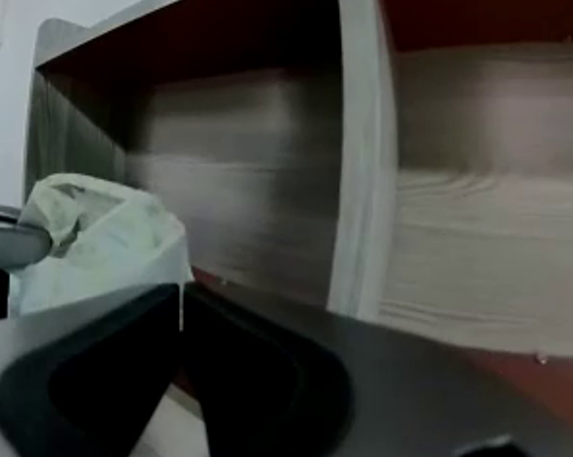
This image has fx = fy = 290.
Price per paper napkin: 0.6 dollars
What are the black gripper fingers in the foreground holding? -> Nothing that can be seen.
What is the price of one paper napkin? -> One paper napkin costs 0.6 dollars.
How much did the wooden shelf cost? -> The photo doesn't show what the shelf cost, so I can't tell.
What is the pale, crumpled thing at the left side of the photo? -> It looks like a crumpled piece of whitish cloth, paper or a thin bag.
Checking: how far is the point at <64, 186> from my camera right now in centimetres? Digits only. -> 16.0
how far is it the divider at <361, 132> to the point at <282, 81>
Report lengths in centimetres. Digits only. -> 17.4
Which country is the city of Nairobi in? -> Nairobi is in Kenya.
